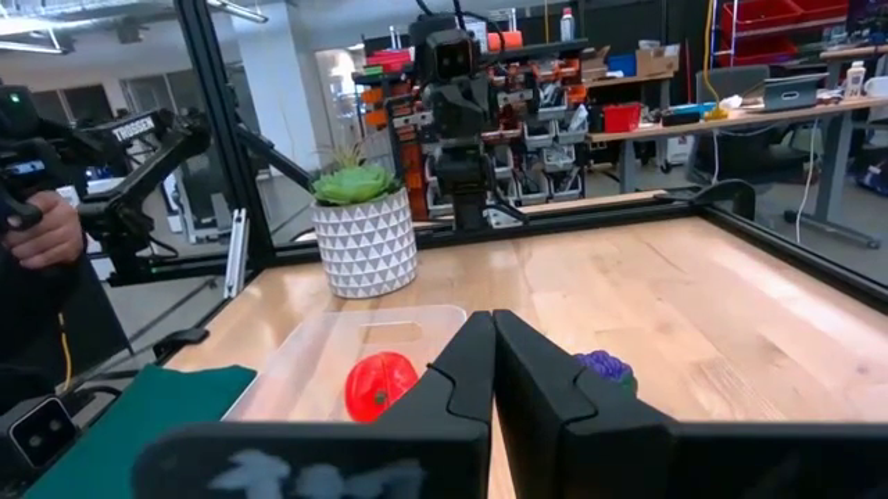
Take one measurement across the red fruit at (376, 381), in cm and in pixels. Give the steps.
True span ~ 5.4 cm
Endpoints: (347, 408), (404, 358)
Span in pixels = sqrt((404 - 347)**2 + (408 - 358)**2) = 76 px
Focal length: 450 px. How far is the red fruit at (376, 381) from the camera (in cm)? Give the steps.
Depth = focal length * true span / span in pixels = 450 * 5.4 / 76 = 32.0 cm
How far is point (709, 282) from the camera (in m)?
0.502
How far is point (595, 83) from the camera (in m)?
3.497
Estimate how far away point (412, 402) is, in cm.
6.2
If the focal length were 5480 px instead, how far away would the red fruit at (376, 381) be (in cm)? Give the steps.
Depth = focal length * true span / span in pixels = 5480 * 5.4 / 76 = 389.4 cm
